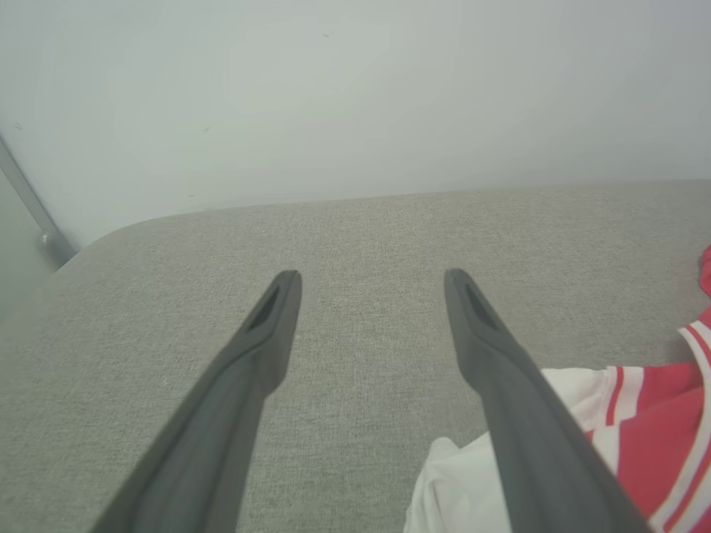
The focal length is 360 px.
Find the distance between the spot at pixel (579, 394) and the camera. [millimeters] Number only. 186
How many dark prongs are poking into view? Two
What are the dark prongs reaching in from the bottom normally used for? Gripping and picking up things
What's the range from the camera to the spot at pixel (437, 409)? [millimeters] Number only. 196
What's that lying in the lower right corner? It is a crumpled piece of red and white cloth.
